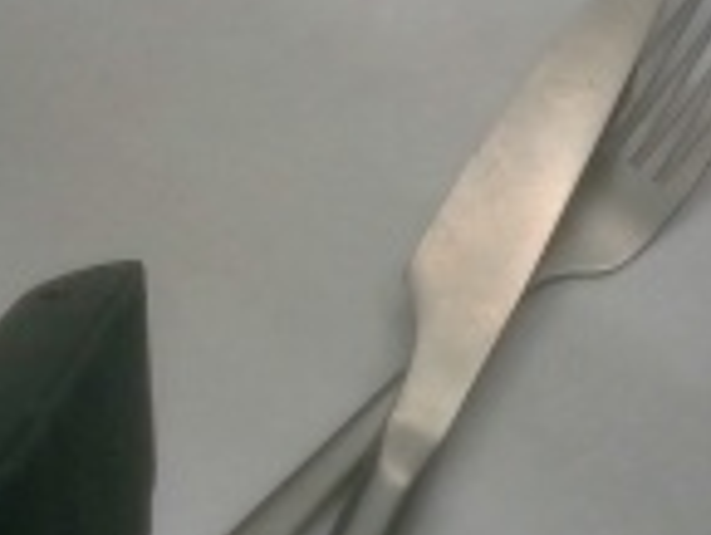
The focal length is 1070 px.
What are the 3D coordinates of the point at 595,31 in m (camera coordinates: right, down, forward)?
(0.046, -0.045, 0.204)

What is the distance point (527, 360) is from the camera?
0.637ft

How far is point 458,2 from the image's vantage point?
23.2cm

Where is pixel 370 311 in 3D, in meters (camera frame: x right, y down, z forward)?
(0.003, 0.008, 0.204)

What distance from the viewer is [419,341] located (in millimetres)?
191

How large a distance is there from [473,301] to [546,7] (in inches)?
2.91

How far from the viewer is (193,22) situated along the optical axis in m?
0.243

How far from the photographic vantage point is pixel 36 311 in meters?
0.090

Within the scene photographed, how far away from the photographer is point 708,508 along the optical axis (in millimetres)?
177

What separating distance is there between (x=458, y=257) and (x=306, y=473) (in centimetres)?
4.7

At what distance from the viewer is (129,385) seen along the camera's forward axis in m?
0.093

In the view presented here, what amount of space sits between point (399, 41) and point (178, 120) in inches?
2.00

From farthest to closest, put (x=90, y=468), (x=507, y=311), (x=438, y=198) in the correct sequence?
(x=438, y=198) → (x=507, y=311) → (x=90, y=468)

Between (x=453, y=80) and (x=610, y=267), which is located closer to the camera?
(x=610, y=267)

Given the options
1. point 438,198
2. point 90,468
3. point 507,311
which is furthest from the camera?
point 438,198

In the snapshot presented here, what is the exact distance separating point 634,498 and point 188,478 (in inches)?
3.14

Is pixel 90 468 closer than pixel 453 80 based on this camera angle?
Yes

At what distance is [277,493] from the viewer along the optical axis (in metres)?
0.190

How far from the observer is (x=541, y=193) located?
19.5cm

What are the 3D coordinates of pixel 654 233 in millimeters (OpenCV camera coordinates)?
(56, -6, 198)

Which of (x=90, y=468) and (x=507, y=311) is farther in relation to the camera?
(x=507, y=311)

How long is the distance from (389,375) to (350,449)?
16mm
